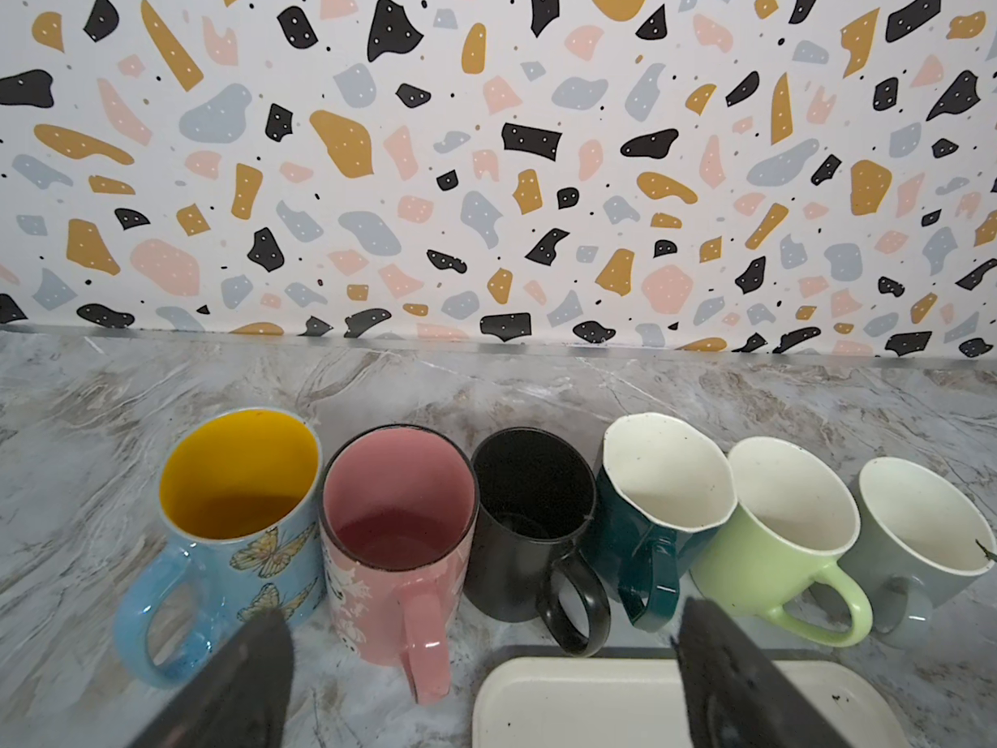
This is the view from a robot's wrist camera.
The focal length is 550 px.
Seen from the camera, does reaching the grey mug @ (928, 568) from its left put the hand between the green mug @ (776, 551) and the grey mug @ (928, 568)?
yes
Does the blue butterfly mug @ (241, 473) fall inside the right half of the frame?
no
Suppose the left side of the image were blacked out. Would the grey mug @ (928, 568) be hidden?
no
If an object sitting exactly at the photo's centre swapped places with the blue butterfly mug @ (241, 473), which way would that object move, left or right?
left
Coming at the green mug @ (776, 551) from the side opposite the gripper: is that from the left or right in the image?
right
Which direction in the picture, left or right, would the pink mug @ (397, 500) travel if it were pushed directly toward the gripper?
right
